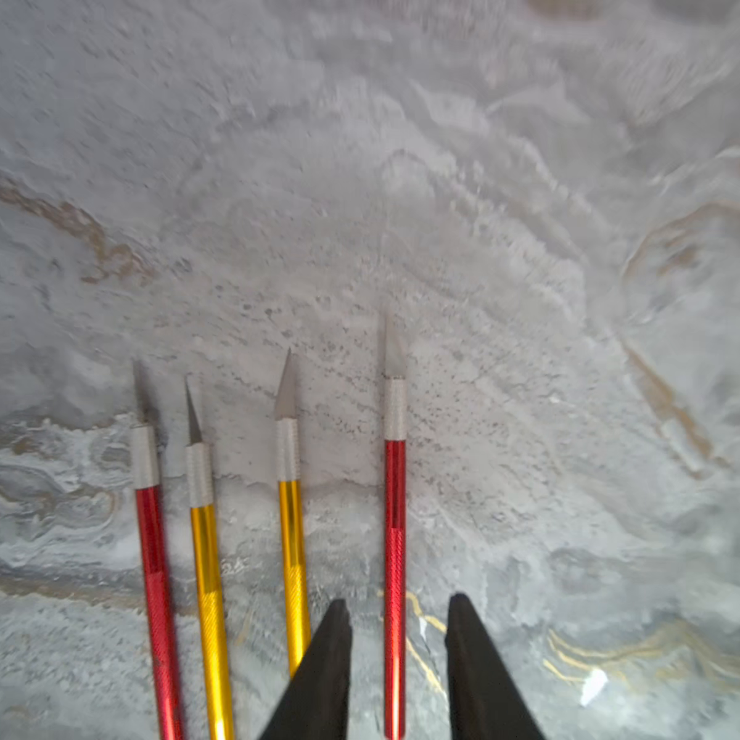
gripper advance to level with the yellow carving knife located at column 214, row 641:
26 millimeters
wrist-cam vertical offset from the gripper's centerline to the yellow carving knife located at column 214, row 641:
Down 50 millimeters
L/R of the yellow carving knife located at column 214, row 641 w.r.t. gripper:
Left
